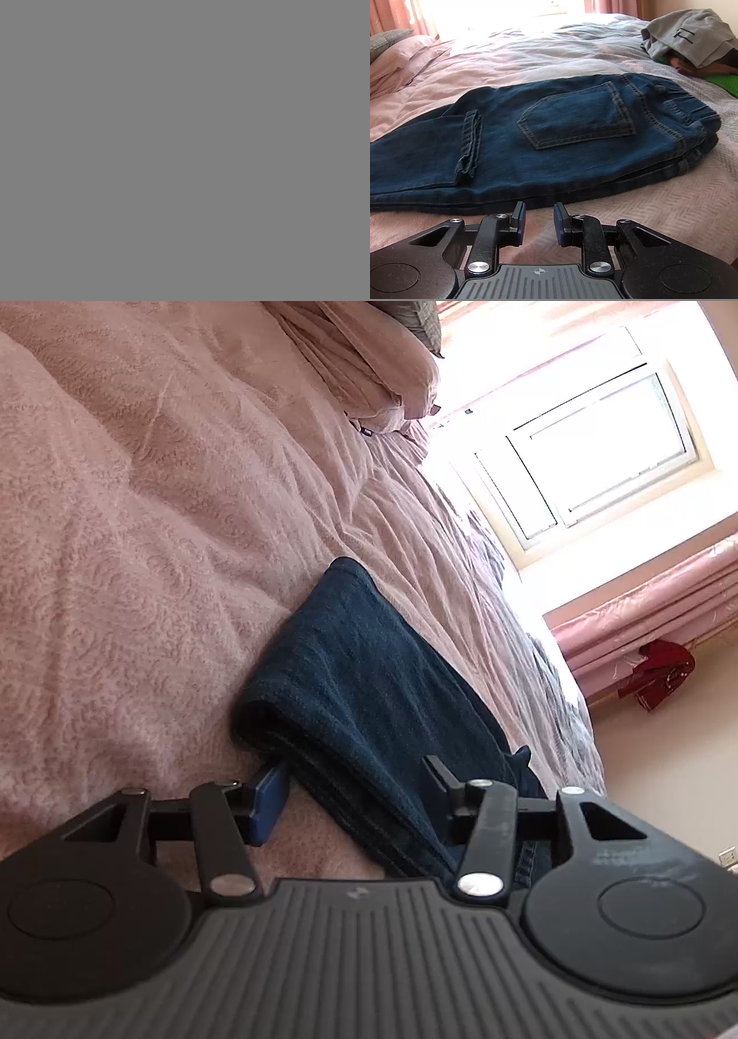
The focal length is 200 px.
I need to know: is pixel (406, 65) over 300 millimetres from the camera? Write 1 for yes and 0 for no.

1

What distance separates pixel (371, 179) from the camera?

226 millimetres

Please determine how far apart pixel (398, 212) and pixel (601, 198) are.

224 millimetres

